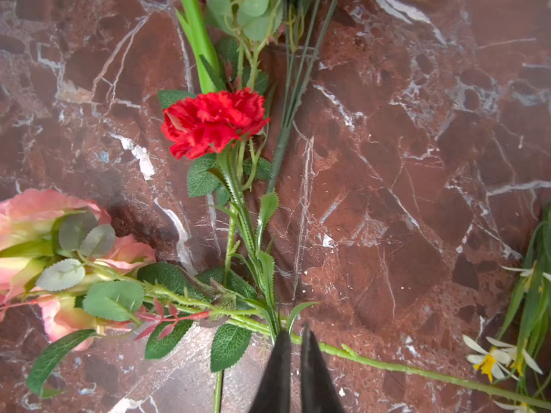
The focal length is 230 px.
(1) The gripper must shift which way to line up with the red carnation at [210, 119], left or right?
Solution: Left.
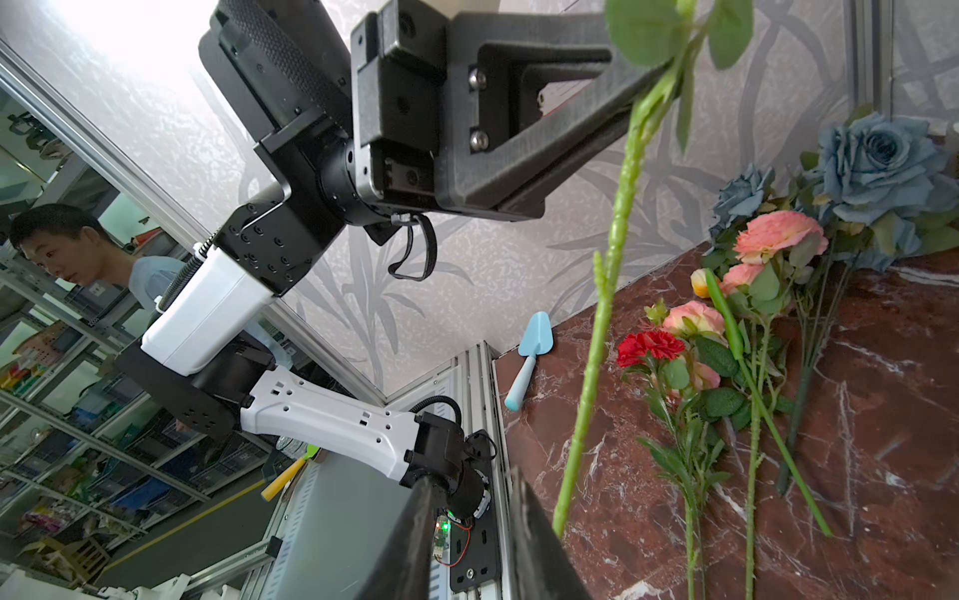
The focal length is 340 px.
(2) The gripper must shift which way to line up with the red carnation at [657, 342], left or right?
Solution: Right.
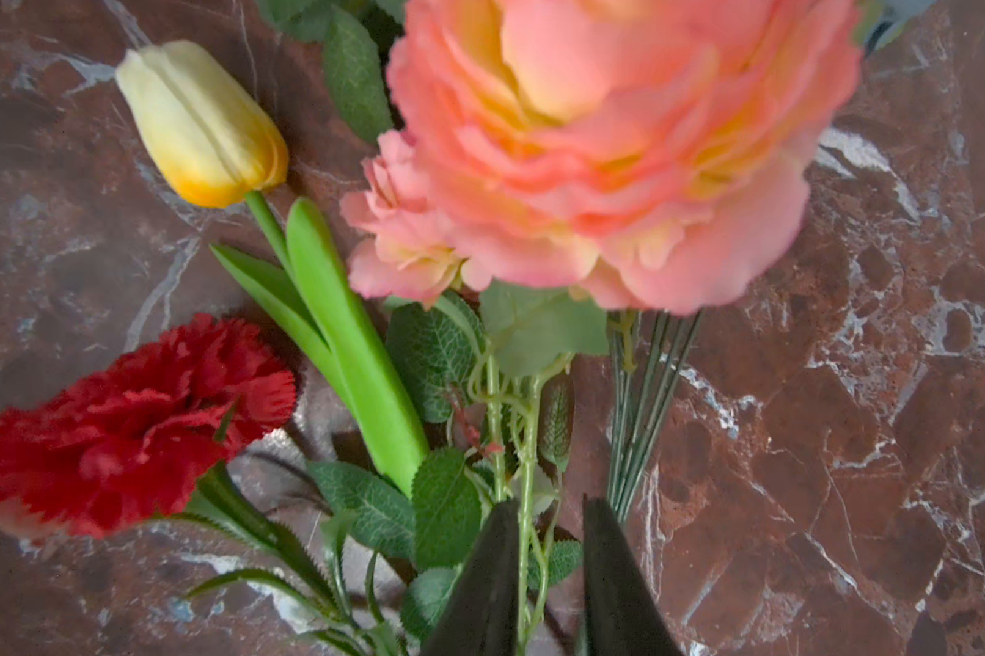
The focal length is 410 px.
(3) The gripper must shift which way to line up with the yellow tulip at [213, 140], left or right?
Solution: Left.
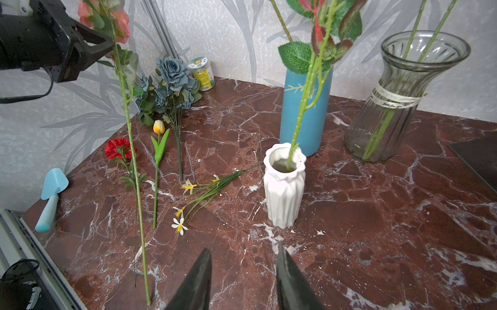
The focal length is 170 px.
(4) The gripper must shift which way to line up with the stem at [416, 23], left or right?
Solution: Right.
